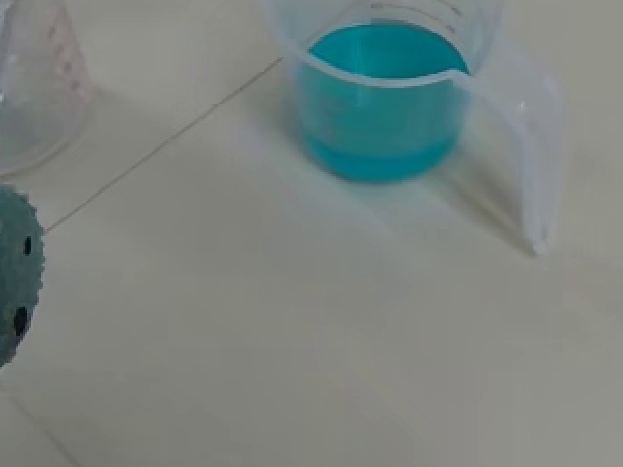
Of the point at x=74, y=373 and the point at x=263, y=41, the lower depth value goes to the point at x=74, y=373.
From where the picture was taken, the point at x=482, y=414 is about 12 inches away.
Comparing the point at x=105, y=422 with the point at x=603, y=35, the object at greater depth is the point at x=603, y=35.
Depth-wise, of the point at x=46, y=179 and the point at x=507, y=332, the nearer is the point at x=507, y=332.
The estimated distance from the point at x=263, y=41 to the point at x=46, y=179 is 5 inches.
